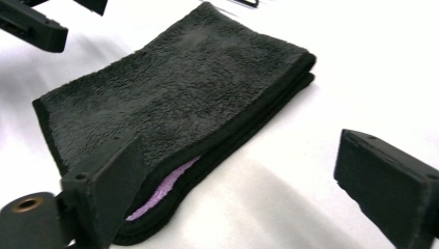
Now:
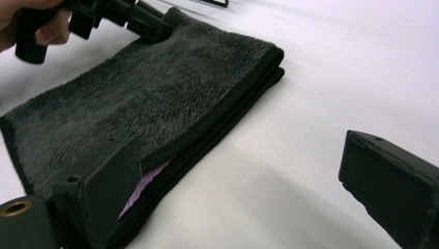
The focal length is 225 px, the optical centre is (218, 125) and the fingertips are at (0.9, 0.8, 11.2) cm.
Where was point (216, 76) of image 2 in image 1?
[248, 77]
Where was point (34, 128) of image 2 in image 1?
[67, 113]
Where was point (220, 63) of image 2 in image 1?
[251, 64]
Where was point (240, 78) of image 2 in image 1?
[273, 81]
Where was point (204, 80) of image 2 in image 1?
[236, 80]
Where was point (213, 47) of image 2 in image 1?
[245, 47]
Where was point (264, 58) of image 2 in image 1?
[297, 63]
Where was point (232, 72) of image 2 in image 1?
[264, 74]
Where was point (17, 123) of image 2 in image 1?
[51, 107]
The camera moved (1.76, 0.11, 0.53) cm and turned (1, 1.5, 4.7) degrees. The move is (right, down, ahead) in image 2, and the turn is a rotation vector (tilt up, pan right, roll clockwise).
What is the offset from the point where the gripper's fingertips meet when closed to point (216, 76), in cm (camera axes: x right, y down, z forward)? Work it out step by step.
Match in image 1: (248, 77)
Lens distortion: small
Corrected for the turn = (248, 77) rotated by (-1, -1.5, -4.7) degrees = (238, 79)
Parallax in x = 238 - 216 = 22 px
Pixels from centre = 238 - 218 = 20 px
Depth = (focal length * move right - pixels from centre * move ahead) / parallax = (225 * 1.76 - 20 * 0.53) / 22 = (396 - 10.6) / 22 = 385.4 / 22 = 17.5 cm
Right of the camera = (x - centre x) * depth / focal length = (216 - 218) * 17.5 / 225 = -0.2 cm
Down from the camera = (y - centre y) * depth / focal length = (76 - 125) * 17.5 / 225 = -3.8 cm
Offset = (right, down, depth) - fingertips = (-0.2, -3.8, 17.5) - (0.9, 0.8, 11.2) = (-1.1, -4.6, 6.3) cm
Between the fingers? no
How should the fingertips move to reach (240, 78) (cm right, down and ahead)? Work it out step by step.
Match in image 1: (273, 81)
Lens distortion: small
Corrected for the turn = (273, 81) rotated by (-1, -1.5, -4.7) degrees = (263, 81)
Parallax in x = 263 - 240 = 23 px
Pixels from centre = 263 - 218 = 45 px
Depth = (focal length * move right - pixels from centre * move ahead) / parallax = (225 * 1.76 - 45 * 0.53) / 23 = (396 - 23.85) / 23 = 372.15 / 23 = 16.2 cm
Right of the camera = (x - centre x) * depth / focal length = (240 - 218) * 16.2 / 225 = 1.6 cm
Down from the camera = (y - centre y) * depth / focal length = (78 - 125) * 16.2 / 225 = -3.4 cm
Offset = (right, down, depth) - fingertips = (1.6, -3.4, 16.2) - (0.9, 0.8, 11.2) = (0.7, -4.2, 5.0) cm
Between the fingers? no
